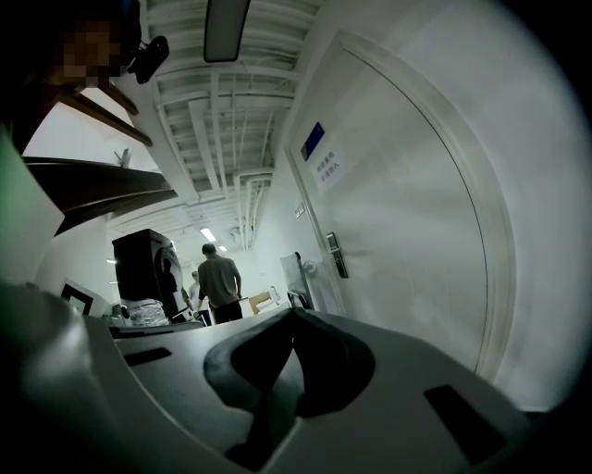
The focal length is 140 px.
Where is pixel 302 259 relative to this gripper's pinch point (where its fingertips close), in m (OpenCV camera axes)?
(0.071, 0.164, 1.420)

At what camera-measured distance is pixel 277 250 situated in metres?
2.31

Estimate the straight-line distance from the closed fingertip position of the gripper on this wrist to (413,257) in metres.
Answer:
0.61

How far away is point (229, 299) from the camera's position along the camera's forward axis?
1389mm

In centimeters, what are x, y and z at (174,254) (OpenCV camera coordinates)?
(-139.3, 16.0, 129.4)

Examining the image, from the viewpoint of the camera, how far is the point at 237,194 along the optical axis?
1830mm

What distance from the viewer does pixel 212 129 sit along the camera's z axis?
978 millimetres

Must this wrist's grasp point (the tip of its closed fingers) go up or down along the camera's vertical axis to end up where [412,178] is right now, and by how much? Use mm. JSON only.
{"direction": "up", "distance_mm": 279}

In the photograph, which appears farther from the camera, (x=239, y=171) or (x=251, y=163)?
(x=251, y=163)

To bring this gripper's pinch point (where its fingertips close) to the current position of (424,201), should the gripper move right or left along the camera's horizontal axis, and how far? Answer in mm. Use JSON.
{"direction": "right", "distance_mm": 462}

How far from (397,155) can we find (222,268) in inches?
66.20

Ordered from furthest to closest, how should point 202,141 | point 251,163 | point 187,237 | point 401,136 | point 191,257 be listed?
point 191,257
point 187,237
point 251,163
point 202,141
point 401,136

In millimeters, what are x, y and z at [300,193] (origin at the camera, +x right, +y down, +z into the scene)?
(33, -392, 1127)

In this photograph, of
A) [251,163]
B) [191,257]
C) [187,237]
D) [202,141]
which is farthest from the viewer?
[191,257]

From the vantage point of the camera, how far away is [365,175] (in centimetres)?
57.4

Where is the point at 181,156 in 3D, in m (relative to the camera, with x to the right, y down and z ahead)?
(-1.214, -0.883, 1.103)

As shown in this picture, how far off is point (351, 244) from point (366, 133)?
57.8 centimetres

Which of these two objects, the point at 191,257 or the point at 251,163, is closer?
the point at 251,163

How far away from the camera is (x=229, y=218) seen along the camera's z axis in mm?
2745

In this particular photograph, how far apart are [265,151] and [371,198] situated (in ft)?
4.87

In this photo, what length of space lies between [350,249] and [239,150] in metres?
1.59

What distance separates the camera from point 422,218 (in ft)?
1.34

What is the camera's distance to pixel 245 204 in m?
2.21

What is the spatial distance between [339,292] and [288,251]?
0.99m

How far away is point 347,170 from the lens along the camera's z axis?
2.159 ft

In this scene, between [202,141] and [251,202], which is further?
[251,202]

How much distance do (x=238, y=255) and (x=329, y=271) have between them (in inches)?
144.72
